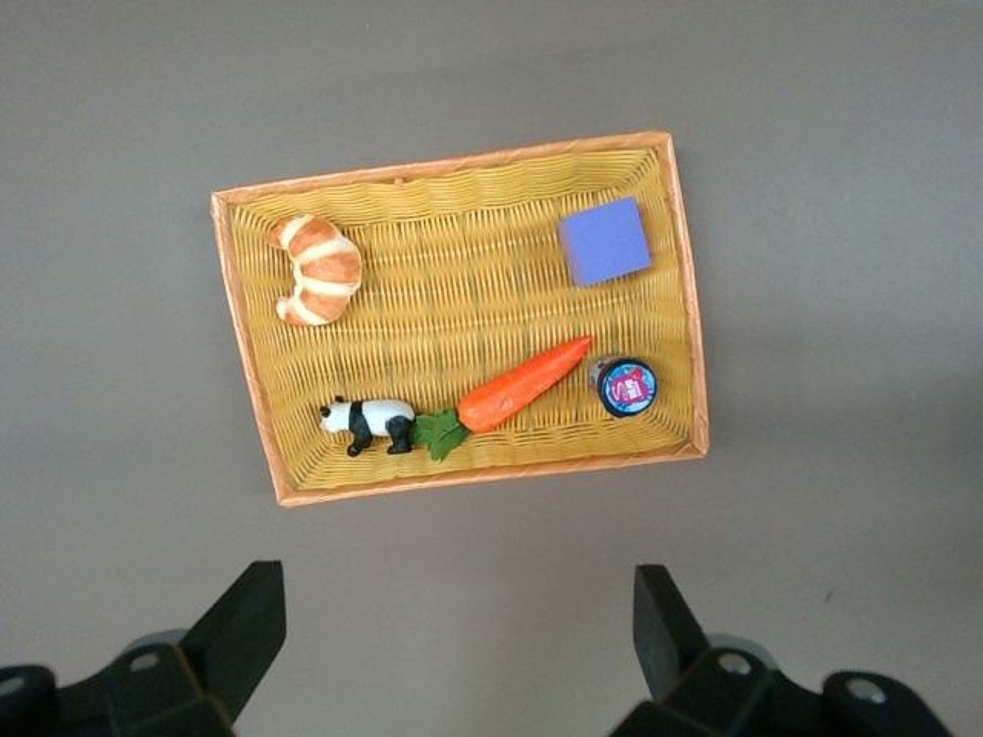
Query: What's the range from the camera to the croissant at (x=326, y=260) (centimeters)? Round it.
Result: 52 centimeters
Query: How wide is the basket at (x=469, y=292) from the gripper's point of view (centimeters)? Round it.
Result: 28 centimeters
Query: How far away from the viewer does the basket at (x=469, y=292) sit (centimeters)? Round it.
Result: 57 centimeters
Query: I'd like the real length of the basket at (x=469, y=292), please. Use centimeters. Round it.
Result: 40 centimeters
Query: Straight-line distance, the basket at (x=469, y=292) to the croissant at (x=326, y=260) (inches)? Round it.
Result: 5 inches
